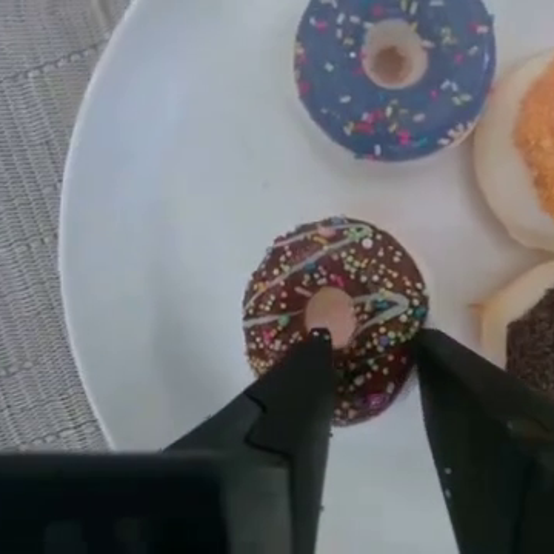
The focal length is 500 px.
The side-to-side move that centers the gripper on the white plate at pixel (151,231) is 5.8 cm to the left.
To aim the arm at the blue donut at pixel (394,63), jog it 0.4 cm to the right and 6.2 cm up.
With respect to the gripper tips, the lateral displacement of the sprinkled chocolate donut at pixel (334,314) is 1.0 cm to the left.
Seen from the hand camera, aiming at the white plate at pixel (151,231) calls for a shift up.
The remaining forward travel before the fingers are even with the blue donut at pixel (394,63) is 2.9 cm.
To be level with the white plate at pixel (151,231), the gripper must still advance 2.9 cm.
